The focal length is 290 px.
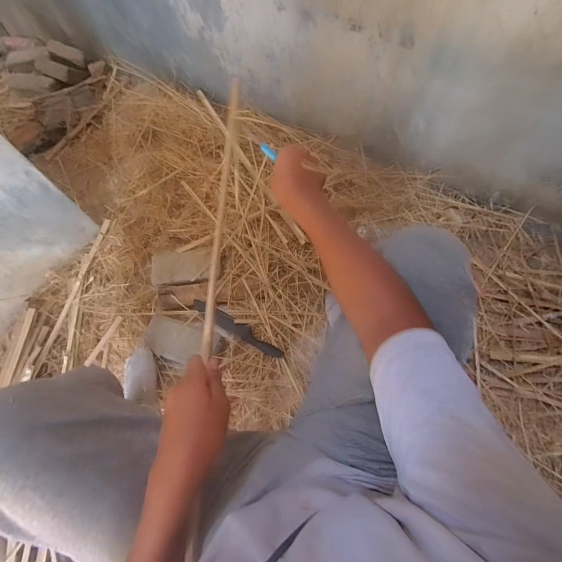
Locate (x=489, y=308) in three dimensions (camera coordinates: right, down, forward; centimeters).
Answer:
(58.6, 7.7, 82.4)

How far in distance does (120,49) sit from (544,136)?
60.82 inches

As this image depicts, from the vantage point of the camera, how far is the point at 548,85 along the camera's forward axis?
64.1 centimetres

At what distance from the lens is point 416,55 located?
0.719 m

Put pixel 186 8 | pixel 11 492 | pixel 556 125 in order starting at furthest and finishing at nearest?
1. pixel 186 8
2. pixel 556 125
3. pixel 11 492

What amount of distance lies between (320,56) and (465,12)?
0.370 meters

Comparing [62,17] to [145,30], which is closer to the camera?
[145,30]

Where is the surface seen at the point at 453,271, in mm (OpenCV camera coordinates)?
(207, -11, 351)

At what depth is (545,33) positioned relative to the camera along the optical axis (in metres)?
0.577

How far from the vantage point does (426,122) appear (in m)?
0.844

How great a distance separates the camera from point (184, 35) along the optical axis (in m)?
1.026

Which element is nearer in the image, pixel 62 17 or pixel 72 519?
pixel 72 519

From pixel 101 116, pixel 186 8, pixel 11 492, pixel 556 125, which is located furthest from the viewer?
pixel 101 116

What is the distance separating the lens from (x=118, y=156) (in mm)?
1166

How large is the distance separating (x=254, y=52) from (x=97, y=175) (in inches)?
29.01

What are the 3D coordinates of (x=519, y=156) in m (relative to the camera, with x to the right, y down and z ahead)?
(0.639, -0.331, 0.784)

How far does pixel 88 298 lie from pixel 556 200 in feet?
4.532

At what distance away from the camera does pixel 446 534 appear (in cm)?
16.0

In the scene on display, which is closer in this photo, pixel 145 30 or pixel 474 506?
pixel 474 506

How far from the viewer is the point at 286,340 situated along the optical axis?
2.619 ft

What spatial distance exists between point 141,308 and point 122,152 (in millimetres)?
699

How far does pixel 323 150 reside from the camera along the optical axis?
1044 millimetres

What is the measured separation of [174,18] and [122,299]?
37.62 inches
